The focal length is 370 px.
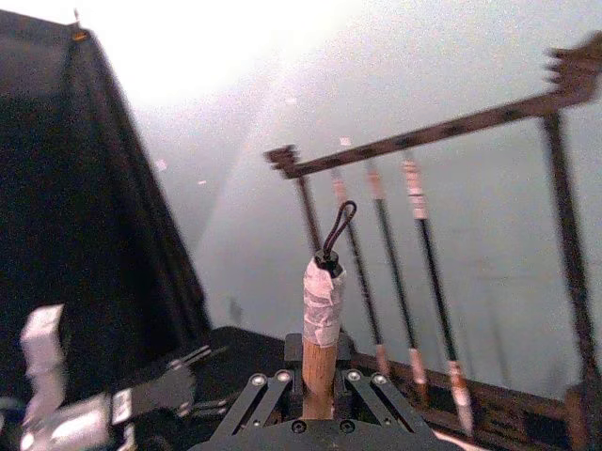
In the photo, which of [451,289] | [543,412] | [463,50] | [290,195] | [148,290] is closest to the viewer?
[543,412]

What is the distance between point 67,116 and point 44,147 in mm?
99

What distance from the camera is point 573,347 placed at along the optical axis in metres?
0.385

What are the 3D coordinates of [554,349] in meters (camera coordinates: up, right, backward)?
(-0.135, 0.279, -0.400)

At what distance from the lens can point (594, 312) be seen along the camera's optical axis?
0.361 metres

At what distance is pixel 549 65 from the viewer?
229mm

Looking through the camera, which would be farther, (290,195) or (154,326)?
(154,326)

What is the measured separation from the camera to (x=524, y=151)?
1.183 ft

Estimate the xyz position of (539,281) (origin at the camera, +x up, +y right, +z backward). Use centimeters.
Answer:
(-5.9, 25.5, -38.9)

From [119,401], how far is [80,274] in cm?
57.2

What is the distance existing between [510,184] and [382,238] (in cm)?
18.6

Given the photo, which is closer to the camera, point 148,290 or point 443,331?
point 443,331

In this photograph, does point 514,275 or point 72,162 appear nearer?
point 514,275

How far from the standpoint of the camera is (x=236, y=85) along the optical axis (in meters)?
0.649

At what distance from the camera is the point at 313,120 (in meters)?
0.547

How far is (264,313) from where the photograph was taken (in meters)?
0.827

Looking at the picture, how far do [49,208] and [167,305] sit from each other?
0.375 metres

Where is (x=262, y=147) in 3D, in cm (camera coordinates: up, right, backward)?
(13.7, -6.3, -65.0)

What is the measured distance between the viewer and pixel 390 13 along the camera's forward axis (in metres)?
0.415

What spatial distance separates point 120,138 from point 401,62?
2.638ft

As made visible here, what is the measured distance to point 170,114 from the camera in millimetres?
841

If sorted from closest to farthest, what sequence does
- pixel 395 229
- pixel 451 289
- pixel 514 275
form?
pixel 514 275
pixel 451 289
pixel 395 229

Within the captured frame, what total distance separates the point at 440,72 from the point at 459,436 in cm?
39.8
